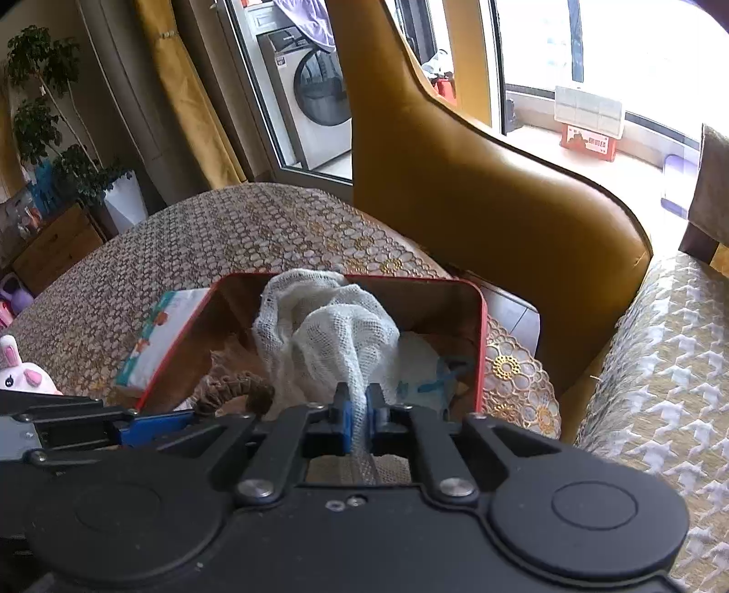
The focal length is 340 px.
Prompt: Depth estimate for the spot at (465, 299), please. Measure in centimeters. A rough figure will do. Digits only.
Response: 18

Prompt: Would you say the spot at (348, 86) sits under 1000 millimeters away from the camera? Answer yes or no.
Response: Yes

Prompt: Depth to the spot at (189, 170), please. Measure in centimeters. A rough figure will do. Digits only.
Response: 146

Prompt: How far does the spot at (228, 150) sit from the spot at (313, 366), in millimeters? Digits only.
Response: 1599

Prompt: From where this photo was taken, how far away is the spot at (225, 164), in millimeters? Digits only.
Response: 1423

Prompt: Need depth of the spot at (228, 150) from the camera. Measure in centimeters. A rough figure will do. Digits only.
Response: 140

